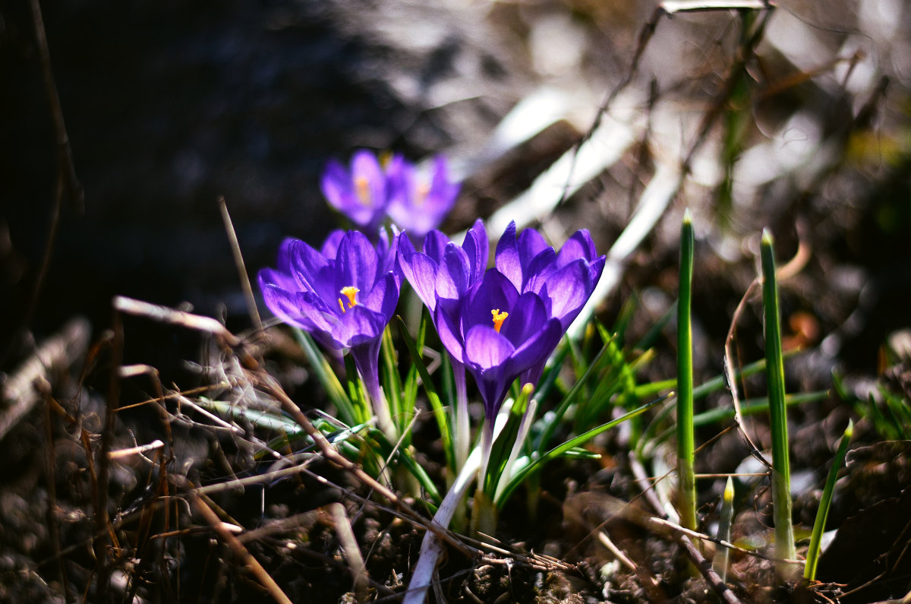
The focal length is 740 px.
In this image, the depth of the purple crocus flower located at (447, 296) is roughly 21.0 centimeters.
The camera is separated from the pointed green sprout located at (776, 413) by 22.0 centimeters.
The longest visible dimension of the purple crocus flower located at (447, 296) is 6.6 centimeters.
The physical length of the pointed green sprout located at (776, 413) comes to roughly 10.3 centimeters.
